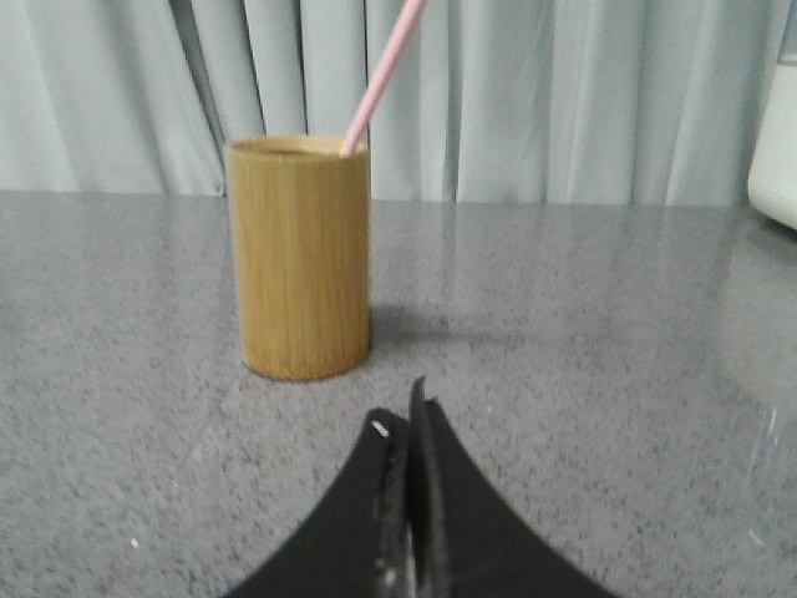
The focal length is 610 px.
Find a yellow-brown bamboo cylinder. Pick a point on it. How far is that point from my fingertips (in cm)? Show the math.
Where the fingertips would meet: at (410, 453), depth ≈ 11.7 cm
Yellow-brown bamboo cylinder: at (300, 254), depth ≈ 33.4 cm
Ahead = object depth - fingertip depth = 33.4 - 11.7 = 21.7 cm
Right of the fingertips ≈ -5.4 cm
Down from the fingertips ≈ -4.8 cm
Straight-line distance = √(ahead² + right² + down²) = √(21.7² + (-5.4)² + (-4.8)²) = 22.9 cm
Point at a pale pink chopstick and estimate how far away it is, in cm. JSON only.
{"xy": [380, 74], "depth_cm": 32.1}
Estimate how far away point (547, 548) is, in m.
0.070
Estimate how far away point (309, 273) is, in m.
0.339
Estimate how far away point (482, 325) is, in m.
0.437
